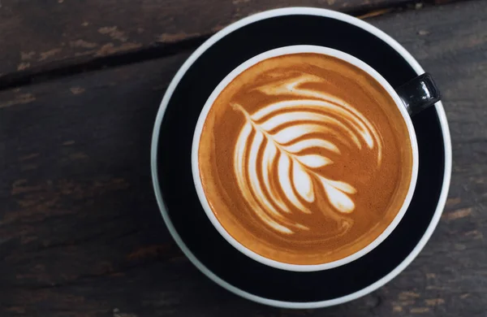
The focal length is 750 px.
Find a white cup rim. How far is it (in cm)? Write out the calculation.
Location: (284, 53)
Edge pixels: (294, 271), (312, 46)
Size in pixels = sqrt((312 - 294)^2 + (271 - 46)^2) = 226 px
Physical size ≈ 10.5 cm
Distance = focal length * physical size / size in pixels = 750 * 10.5 / 226 = 34.8 cm
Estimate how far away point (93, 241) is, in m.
0.398
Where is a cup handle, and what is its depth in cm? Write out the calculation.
Location: (419, 93)
Edge pixels: (402, 102), (435, 84)
Size in pixels = sqrt((435 - 402)^2 + (102 - 84)^2) = 38 px
Physical size ≈ 1.7 cm
Distance = focal length * physical size / size in pixels = 750 * 1.7 / 38 = 33.6 cm
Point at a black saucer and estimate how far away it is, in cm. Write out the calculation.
Location: (186, 193)
Edge pixels: (232, 25), (351, 298)
Size in pixels = sqrt((351 - 232)^2 + (298 - 25)^2) = 298 px
Physical size ≈ 14.8 cm
Distance = focal length * physical size / size in pixels = 750 * 14.8 / 298 = 37.2 cm
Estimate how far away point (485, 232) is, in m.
0.395
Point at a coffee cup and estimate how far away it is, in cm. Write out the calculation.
Location: (308, 155)
Edge pixels: (204, 209), (435, 89)
Size in pixels = sqrt((435 - 204)^2 + (209 - 89)^2) = 260 px
Physical size ≈ 12.3 cm
Distance = focal length * physical size / size in pixels = 750 * 12.3 / 260 = 35.5 cm
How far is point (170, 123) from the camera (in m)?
0.373
